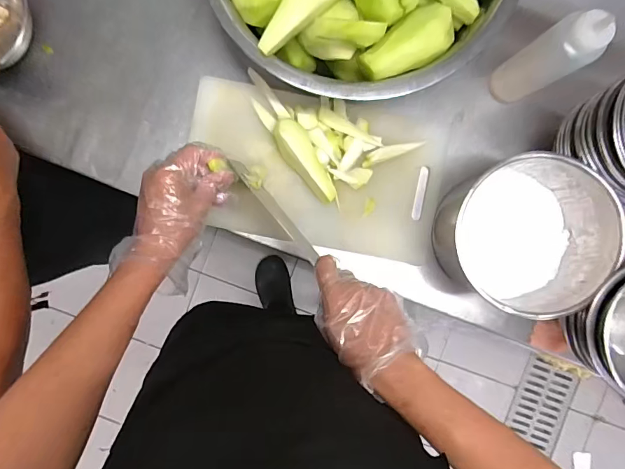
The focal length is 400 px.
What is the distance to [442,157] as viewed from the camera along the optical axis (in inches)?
24.02

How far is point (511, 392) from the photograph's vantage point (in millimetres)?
1627

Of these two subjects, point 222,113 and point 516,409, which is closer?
point 222,113

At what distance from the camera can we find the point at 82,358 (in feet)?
1.170

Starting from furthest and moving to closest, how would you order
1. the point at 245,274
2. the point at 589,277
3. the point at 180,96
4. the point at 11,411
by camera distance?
the point at 245,274
the point at 180,96
the point at 589,277
the point at 11,411

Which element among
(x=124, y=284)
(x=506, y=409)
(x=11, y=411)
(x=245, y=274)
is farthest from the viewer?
(x=506, y=409)

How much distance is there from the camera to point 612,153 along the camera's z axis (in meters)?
0.478

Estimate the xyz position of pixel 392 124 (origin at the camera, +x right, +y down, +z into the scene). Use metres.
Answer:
(0.118, -0.162, 0.608)

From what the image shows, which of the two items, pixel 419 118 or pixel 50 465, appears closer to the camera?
pixel 50 465

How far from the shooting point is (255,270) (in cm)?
146.4

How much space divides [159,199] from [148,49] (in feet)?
0.990

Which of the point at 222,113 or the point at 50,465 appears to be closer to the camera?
the point at 50,465

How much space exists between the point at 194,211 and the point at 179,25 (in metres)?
0.314

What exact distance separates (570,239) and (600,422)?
1.517 metres

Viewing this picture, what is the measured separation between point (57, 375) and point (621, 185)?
0.633m

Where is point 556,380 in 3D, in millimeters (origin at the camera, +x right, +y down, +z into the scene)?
(943, 566, 1638)

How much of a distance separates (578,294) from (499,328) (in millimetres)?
140

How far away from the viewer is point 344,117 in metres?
0.593

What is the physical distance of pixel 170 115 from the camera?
1.922 ft

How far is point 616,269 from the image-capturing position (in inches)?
19.85

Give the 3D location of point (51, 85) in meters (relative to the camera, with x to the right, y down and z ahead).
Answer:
(-0.388, -0.222, 0.577)

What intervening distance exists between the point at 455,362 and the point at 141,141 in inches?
55.83

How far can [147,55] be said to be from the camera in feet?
1.889
